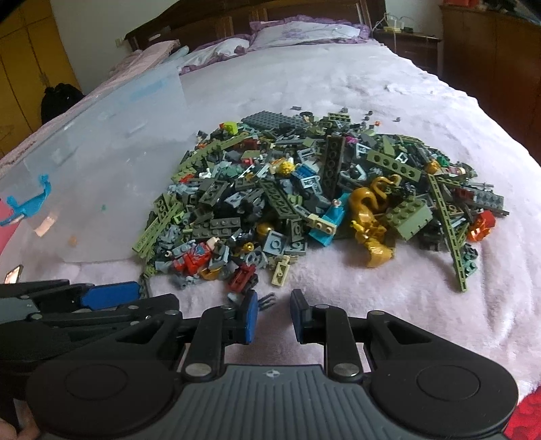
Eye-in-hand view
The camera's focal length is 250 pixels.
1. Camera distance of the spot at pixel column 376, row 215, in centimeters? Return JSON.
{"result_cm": 19.2}
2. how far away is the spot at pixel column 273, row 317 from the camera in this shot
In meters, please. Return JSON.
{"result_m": 0.164}
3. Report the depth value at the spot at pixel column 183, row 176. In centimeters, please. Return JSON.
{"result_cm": 29.0}
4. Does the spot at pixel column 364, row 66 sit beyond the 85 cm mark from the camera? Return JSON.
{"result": false}
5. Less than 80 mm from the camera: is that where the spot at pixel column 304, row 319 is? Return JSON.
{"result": false}
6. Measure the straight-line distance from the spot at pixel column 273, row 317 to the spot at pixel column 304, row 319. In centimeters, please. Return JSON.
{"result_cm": 7.1}
